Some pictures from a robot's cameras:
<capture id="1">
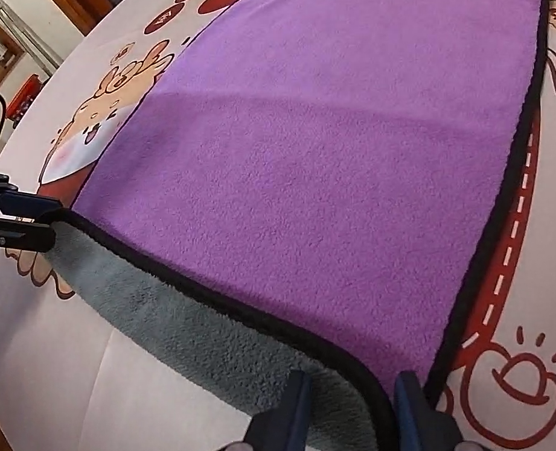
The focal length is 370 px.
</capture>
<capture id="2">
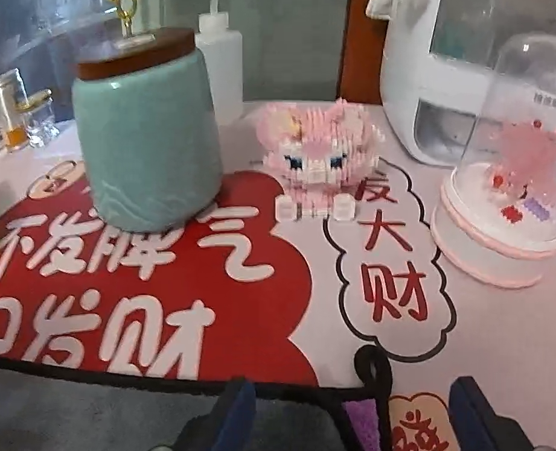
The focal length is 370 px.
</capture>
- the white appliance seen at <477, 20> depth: 9.4 inches
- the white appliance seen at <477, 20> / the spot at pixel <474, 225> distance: 7.0 inches
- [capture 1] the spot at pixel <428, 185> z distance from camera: 6.1 inches
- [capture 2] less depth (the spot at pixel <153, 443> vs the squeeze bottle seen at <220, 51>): the spot at pixel <153, 443>
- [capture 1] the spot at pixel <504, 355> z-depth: 4.5 inches
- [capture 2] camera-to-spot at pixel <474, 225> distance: 8.6 inches
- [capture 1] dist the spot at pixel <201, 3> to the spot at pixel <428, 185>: 15.0 inches
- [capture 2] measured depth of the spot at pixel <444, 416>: 6.4 inches
